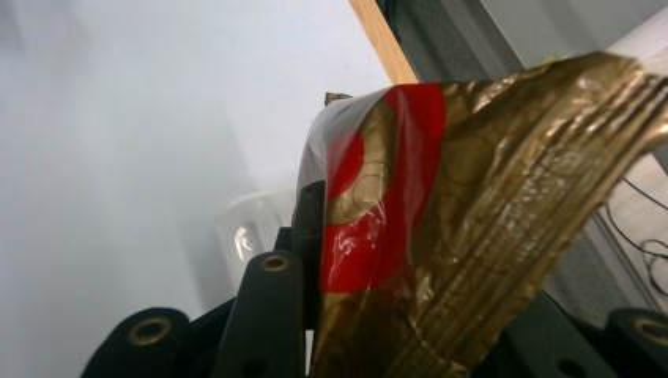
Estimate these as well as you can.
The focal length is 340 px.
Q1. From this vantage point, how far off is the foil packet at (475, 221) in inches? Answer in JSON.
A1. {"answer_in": 2.2}

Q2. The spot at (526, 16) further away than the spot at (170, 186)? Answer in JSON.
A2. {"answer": true}

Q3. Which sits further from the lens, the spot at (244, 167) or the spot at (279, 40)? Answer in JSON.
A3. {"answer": "spot at (279, 40)"}

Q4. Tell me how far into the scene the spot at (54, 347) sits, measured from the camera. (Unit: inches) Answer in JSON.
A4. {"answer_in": 9.8}

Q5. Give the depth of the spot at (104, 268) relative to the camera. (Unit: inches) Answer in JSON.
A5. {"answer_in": 10.9}

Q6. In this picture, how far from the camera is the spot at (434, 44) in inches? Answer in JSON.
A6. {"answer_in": 58.1}

